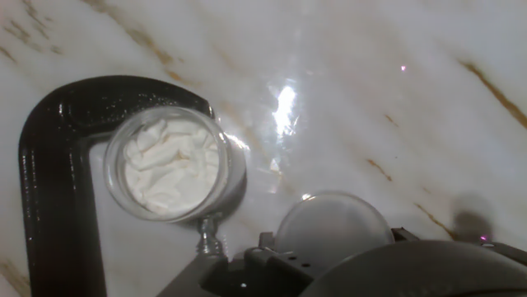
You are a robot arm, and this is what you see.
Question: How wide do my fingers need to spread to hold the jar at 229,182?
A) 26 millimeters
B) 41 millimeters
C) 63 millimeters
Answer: C)

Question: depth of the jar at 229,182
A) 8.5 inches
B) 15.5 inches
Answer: A)

